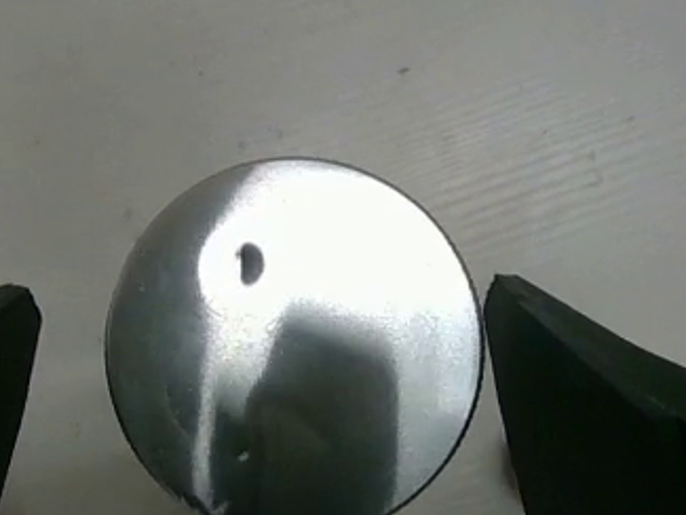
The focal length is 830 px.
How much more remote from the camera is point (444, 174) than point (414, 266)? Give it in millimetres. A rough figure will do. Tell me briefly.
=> Around 151 millimeters, I think.
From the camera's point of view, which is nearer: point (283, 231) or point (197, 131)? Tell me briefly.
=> Closer: point (283, 231)
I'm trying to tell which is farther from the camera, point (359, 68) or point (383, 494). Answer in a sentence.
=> Point (359, 68) is deeper.
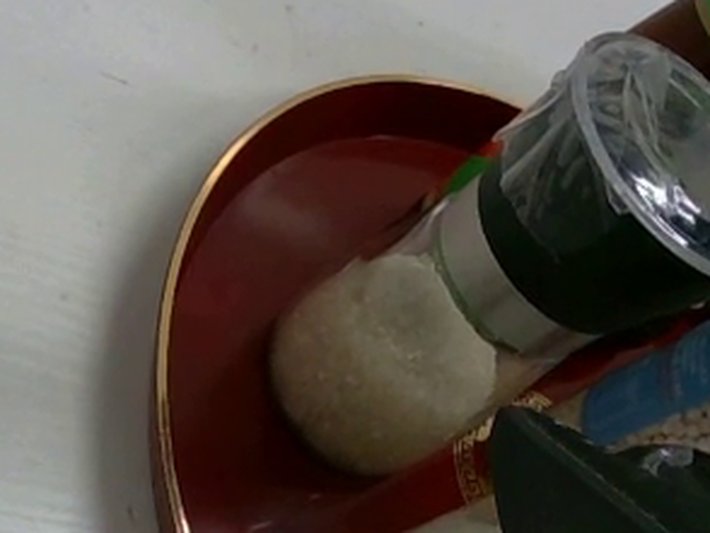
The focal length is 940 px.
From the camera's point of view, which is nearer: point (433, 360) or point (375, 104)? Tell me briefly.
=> Closer: point (433, 360)
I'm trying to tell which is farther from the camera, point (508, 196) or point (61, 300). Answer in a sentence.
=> Point (61, 300) is deeper.
